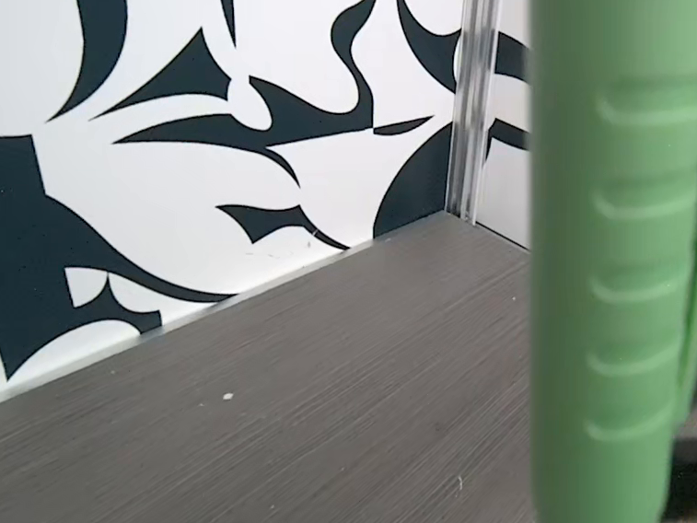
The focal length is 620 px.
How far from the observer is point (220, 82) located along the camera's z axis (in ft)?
2.156

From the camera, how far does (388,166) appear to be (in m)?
0.831

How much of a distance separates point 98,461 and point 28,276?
163mm

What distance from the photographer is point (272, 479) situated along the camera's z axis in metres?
0.520

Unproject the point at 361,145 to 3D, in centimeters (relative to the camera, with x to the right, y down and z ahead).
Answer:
(2.2, -13.2, 79.1)

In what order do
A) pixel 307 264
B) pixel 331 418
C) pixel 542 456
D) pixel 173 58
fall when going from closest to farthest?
1. pixel 542 456
2. pixel 331 418
3. pixel 173 58
4. pixel 307 264

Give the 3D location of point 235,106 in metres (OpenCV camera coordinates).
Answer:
(-0.097, -0.141, 0.676)

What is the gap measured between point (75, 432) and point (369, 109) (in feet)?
1.371

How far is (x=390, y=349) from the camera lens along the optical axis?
0.642m

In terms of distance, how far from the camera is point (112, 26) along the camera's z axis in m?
0.586

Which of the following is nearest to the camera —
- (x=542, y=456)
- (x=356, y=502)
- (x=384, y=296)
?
(x=542, y=456)

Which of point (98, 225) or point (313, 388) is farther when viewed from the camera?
point (98, 225)

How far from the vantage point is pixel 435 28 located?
792mm

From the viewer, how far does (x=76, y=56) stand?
581 mm

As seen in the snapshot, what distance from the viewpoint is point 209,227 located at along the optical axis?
710 millimetres

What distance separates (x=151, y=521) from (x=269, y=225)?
33.0cm

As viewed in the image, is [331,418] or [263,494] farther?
[331,418]

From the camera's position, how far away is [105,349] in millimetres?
685

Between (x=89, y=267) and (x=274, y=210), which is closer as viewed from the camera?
(x=89, y=267)

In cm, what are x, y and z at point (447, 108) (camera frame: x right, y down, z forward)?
(13.7, -19.9, 86.1)

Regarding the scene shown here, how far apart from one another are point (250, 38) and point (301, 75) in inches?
2.56

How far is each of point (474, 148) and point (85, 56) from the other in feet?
1.546

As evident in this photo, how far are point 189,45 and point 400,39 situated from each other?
24.7 cm
